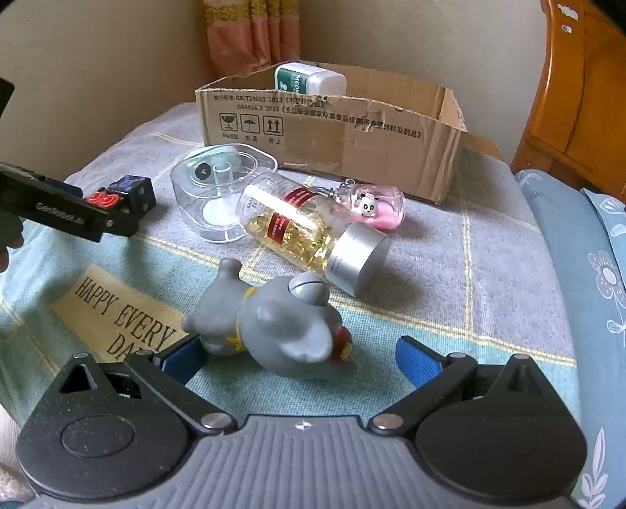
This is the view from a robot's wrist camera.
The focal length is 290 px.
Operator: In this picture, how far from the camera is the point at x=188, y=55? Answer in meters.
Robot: 0.571
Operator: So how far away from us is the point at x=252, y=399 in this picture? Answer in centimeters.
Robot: 13.3
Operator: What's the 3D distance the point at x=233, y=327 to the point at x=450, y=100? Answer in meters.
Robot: 0.366
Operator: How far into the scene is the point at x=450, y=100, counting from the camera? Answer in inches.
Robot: 11.5
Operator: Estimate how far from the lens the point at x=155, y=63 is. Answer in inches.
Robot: 19.7
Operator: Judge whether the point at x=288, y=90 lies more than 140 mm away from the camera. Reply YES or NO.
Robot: YES
